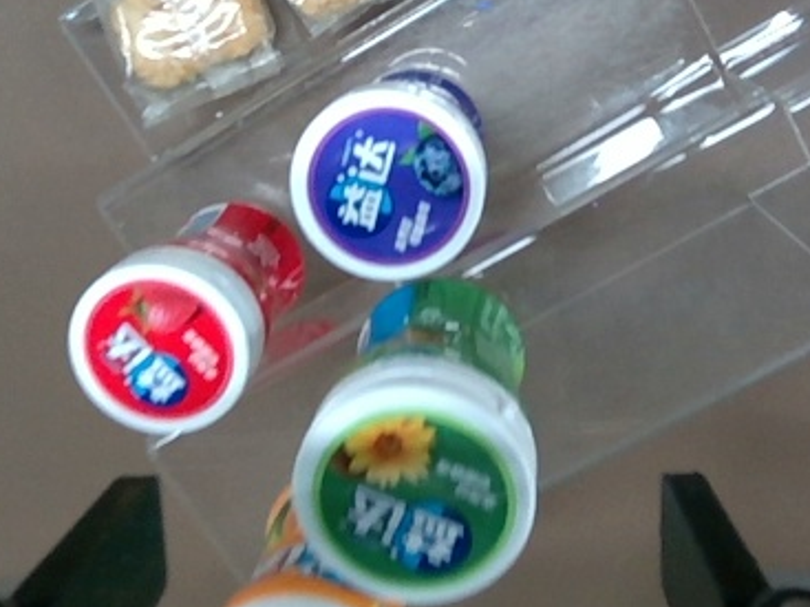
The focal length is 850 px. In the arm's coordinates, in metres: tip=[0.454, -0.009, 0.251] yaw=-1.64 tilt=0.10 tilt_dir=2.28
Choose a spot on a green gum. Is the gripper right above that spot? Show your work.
Green gum: at (416, 480)
Where the gripper would land: (439, 405)
Gap right in the image ≈ -0.006 m
Gap up in the image ≈ -0.016 m
Image right, in the arm's axes = (cos(yaw), sin(yaw)) = (cos(-1.64), sin(-1.64)) = (-0.069, -0.998)
Image up, in the arm's axes = (-sin(yaw), cos(yaw)) = (0.998, -0.069)
Move = gap right × image right + gap up × image up = -0.006 × (-0.069, -0.998) + (-0.016) × (0.998, -0.069) = (-0.016, 0.007) m
Target = tip + move = (0.454, -0.009) + (-0.016, 0.007) = (0.438, -0.002) m
Distance to move = √((-0.016)² + 0.007²) = 0.017 m
Lined up (within 0.02 m)? 0.017 < 0.02, so yes
